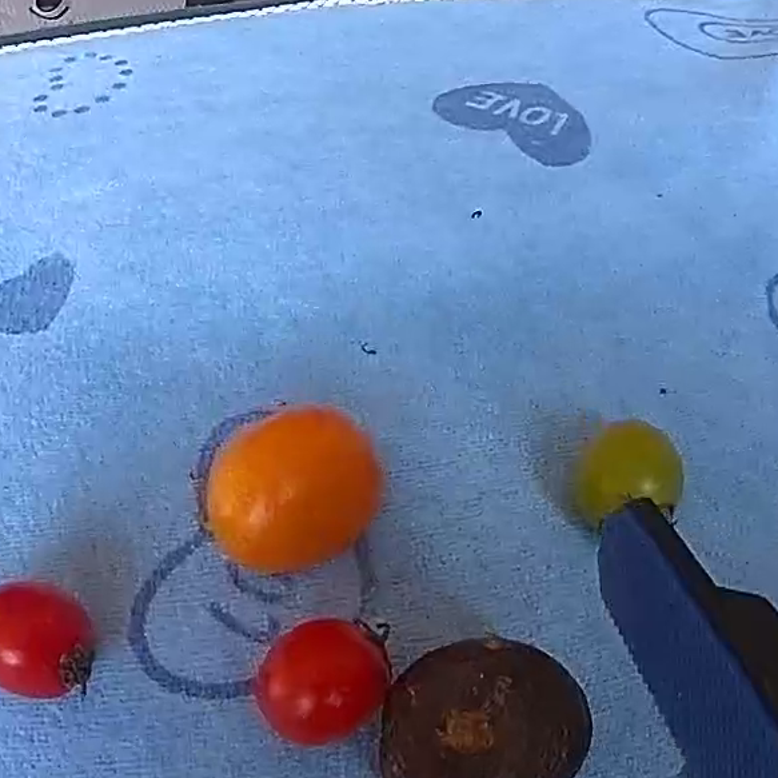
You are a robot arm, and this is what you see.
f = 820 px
Q: Distance, the sky-blue blanket at (3, 286) to the dark brown fruit at (485, 731) in mm? Leave out the unit.
A: 209
Q: width of the orange fruit at (291, 485) in mm? Leave out the unit.
A: 41
Q: Camera distance of the green tomato at (633, 461) in mm? Leave out the unit.
A: 182
